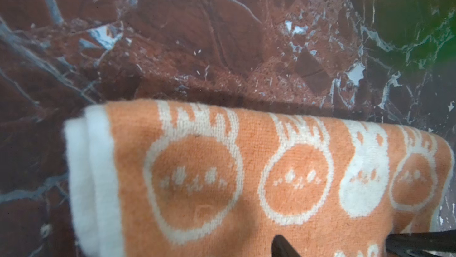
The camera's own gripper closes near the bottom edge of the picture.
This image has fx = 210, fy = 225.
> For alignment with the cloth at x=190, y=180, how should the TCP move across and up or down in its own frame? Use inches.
Left 0.2 inches, then up 1.2 inches.
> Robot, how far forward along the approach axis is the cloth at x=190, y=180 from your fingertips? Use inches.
0.3 inches.
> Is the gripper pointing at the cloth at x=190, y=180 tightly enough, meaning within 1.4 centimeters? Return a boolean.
False
